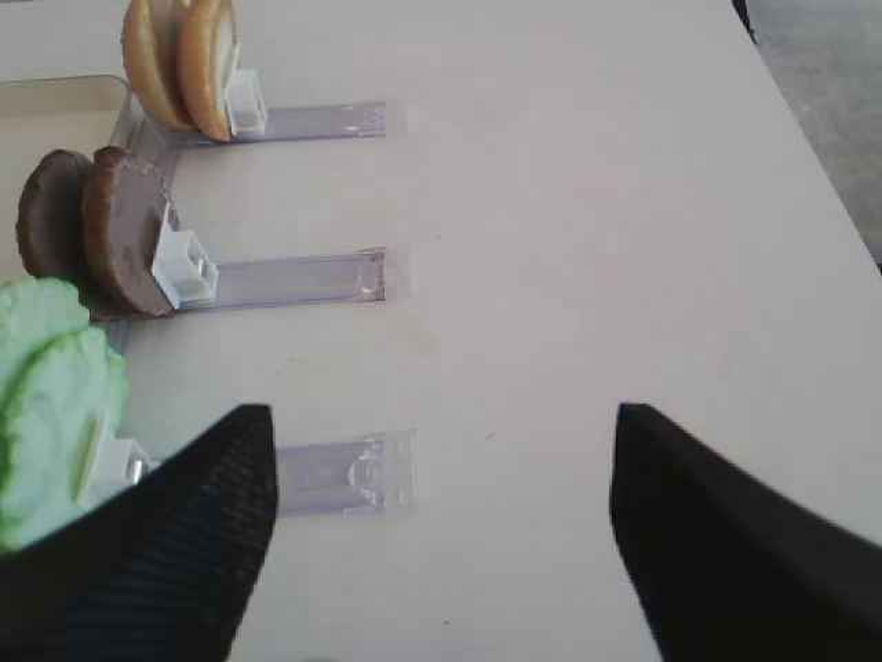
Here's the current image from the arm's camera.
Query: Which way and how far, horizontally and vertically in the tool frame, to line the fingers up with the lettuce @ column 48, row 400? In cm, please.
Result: left by 15 centimetres; down by 6 centimetres
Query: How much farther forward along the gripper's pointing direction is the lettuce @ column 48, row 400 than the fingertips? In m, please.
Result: 0.13 metres
